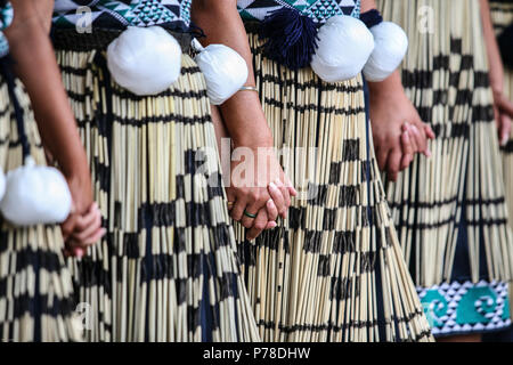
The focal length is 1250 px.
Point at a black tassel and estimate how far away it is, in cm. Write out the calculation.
Position in the image: (290, 38)
Edges: (274, 11), (306, 66)
Apparent size = √((306 - 274)² + (66 - 11)²) = 64 px
True size ≈ 8.9 cm
Distance = focal length × true size / apparent size = 1250 × 8.9 / 64 = 173.8 cm
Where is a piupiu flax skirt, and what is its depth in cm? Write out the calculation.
Position in the image: (327, 224)
Edges: (250, 27), (348, 340)
Apparent size = √((348 - 250)² + (340 - 27)²) = 328 px
True size ≈ 47.6 cm
Distance = focal length × true size / apparent size = 1250 × 47.6 / 328 = 181.4 cm
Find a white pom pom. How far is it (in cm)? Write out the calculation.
Position in the image: (145, 59)
Edges: (107, 56), (180, 63)
Apparent size = √((180 - 107)² + (63 - 56)²) = 73 px
True size ≈ 9.0 cm
Distance = focal length × true size / apparent size = 1250 × 9.0 / 73 = 154.1 cm
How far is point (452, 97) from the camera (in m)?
2.11
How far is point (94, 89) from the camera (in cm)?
156.0
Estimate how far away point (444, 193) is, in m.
2.10
